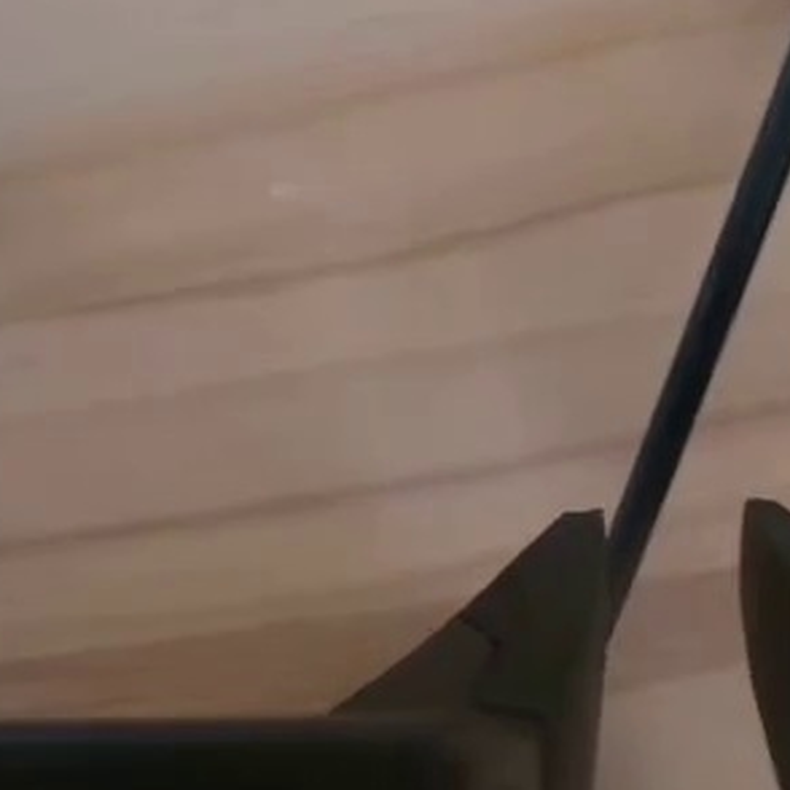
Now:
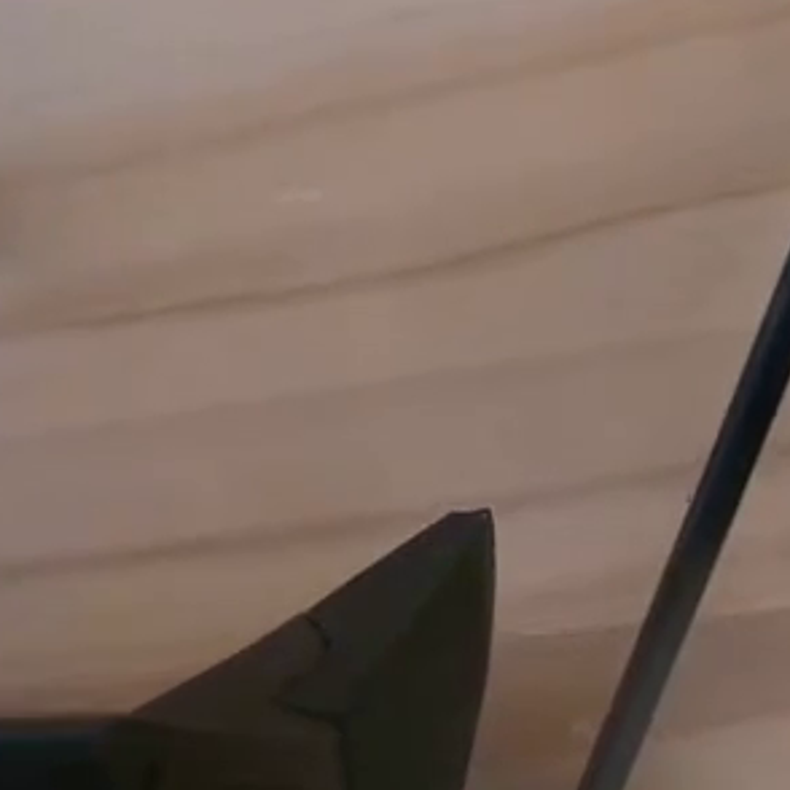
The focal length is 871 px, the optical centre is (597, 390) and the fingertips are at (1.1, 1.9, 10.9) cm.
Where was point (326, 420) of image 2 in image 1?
[307, 399]
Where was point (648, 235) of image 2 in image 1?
[599, 224]
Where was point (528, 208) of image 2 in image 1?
[490, 199]
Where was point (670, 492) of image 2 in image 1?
[615, 463]
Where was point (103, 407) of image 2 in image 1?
[95, 390]
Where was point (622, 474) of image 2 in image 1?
[574, 444]
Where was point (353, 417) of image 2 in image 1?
[331, 396]
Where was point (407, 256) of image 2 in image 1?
[380, 245]
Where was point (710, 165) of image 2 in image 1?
[655, 159]
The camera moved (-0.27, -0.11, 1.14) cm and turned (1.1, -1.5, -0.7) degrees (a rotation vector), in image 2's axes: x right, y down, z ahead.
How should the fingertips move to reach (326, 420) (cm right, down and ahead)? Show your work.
In image 1: (307, 399)
Lens distortion: small
Without the rotation = (307, 399) rotated by (-1.1, 1.5, 0.7) degrees = (332, 412)
Disparity in y = 412 - 420 = -8 px, too small to triangulate
Estimated depth ≈ 13.7 cm
Right of the camera = (x - centre x) · depth / focal length = (326 - 597) · 13.7 / 871 = -4.3 cm
Down from the camera = (y - centre y) · depth / focal length = (420 - 390) · 13.7 / 871 = 0.5 cm
Offset = (right, down, depth) - fingertips = (-4.3, 0.5, 13.7) - (1.1, 1.9, 10.9) = (-5.4, -1.4, 2.8) cm
Would the fingertips close on that exact spot? no
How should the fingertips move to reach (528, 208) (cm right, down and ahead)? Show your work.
In image 1: (490, 199)
Lens distortion: small
Without the rotation = (490, 199) rotated by (-1.1, 1.5, 0.7) degrees = (516, 216)
Disparity in x = 516 - 528 = -12 px
Pixels from centre = 516 - 597 = -81 px
Depth = (focal length · move right - pixels from centre · move ahead) / disparity = (871 · (-0.27) - (-81) · 1.14) / (-12) = (-235.17 - (-92.34)) / (-12) = -142.83 / (-12) = 11.9 cm
Right of the camera = (x - centre x) · depth / focal length = (528 - 597) · 11.9 / 871 = -0.9 cm
Down from the camera = (y - centre y) · depth / focal length = (208 - 390) · 11.9 / 871 = -2.5 cm
Offset = (right, down, depth) - fingertips = (-0.9, -2.5, 11.9) - (1.1, 1.9, 10.9) = (-2.0, -4.4, 1.0) cm
Would the fingertips close on that exact spot? no
